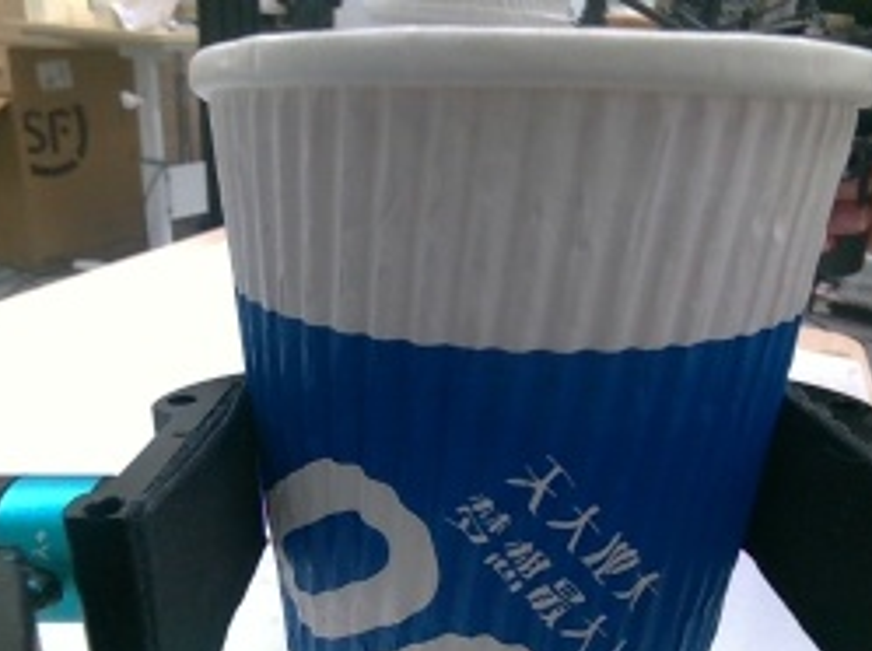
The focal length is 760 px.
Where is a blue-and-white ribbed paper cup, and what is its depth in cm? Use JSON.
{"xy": [530, 201], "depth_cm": 6.0}
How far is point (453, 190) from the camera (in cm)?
6.1
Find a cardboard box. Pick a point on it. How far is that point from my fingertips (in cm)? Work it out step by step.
Where the fingertips would meet: pixel (499, 469), depth: about 11.4 cm
Cardboard box: pixel (50, 138), depth: about 225.8 cm
Ahead = object depth - fingertip depth = 225.8 - 11.4 = 214.4 cm
Right of the fingertips: about -115.6 cm
Down from the fingertips: about -84.7 cm
Straight-line distance = sqrt(ahead^2 + right^2 + down^2) = sqrt(214.4^2 + (-115.6)^2 + (-84.7)^2) = 257.9 cm
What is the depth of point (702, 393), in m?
0.071
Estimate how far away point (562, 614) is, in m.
0.077
